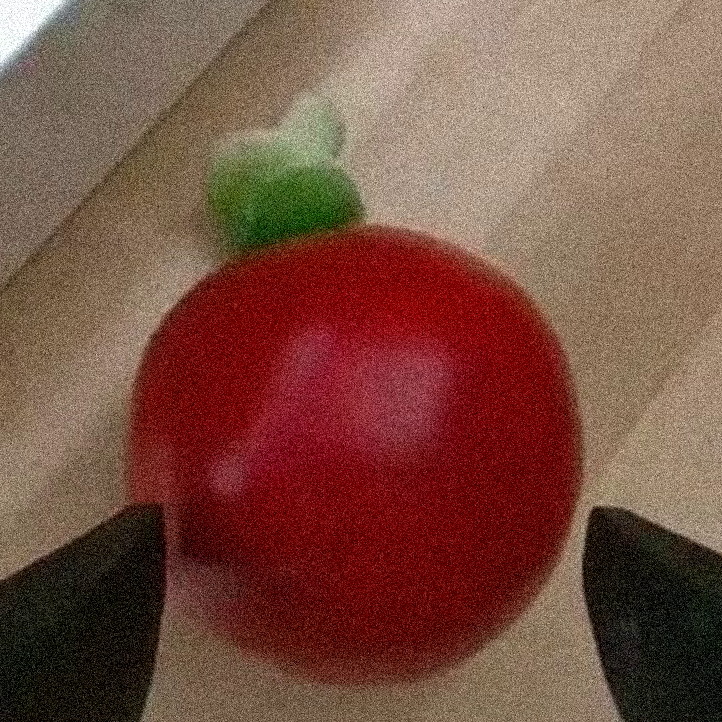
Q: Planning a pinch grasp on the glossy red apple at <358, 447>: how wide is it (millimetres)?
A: That'd be about 61 millimeters.
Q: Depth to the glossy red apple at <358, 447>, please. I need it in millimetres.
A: That's 104 millimeters.
